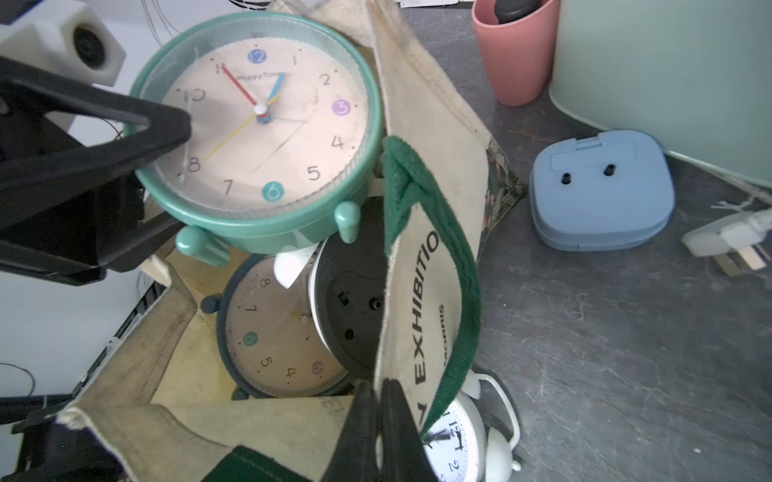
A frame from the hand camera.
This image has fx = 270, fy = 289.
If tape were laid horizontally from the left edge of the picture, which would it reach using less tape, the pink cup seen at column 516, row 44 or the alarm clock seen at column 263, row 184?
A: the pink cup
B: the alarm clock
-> B
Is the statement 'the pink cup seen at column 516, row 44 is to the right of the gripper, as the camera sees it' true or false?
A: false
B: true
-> B
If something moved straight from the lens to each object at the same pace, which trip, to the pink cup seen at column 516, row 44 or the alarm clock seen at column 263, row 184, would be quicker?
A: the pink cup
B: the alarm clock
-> B
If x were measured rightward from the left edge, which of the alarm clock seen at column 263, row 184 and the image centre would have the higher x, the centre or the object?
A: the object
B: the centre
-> B
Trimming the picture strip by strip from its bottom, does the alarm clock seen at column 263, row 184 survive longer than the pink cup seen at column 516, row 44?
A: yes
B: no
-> B
